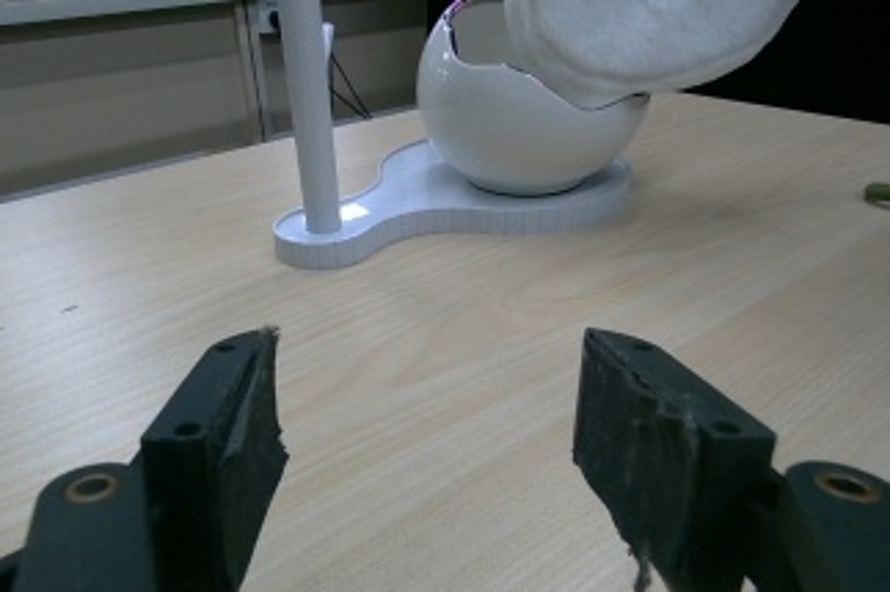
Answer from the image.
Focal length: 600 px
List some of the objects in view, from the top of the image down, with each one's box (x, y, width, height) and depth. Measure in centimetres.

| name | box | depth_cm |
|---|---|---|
| white plush object | [504, 0, 292, 107] | 30.7 |
| white round ceramic pot | [416, 0, 234, 195] | 31.6 |
| gray stand | [276, 140, 355, 130] | 37.3 |

